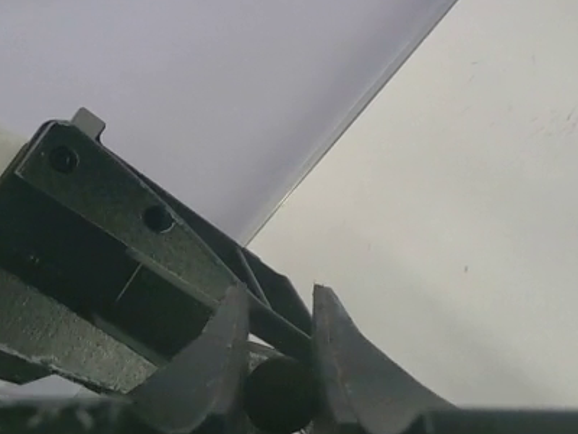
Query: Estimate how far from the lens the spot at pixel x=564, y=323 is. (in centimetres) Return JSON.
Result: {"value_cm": 52.1}
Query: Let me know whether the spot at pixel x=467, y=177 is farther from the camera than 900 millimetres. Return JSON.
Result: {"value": false}
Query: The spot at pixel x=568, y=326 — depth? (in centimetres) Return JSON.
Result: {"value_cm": 51.8}
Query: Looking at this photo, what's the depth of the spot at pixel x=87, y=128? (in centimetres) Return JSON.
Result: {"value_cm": 16.9}
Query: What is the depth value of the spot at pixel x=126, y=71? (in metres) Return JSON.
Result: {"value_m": 0.691}
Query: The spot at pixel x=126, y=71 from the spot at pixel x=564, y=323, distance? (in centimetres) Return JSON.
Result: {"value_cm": 55.9}
